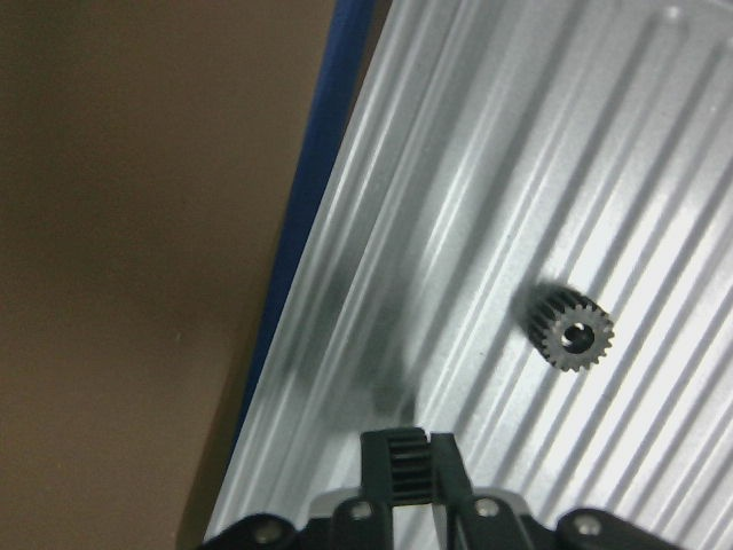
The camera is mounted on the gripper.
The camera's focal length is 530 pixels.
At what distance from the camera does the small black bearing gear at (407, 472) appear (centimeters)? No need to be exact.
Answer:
Roughly 15 cm
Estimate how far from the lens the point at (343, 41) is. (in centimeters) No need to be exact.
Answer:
Roughly 14 cm
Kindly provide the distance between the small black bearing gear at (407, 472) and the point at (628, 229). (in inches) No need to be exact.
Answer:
Roughly 4 in
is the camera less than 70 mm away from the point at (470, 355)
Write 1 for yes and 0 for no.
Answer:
0
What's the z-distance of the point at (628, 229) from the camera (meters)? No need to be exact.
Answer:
Roughly 0.15 m
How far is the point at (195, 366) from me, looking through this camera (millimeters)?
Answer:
Roughly 162 mm
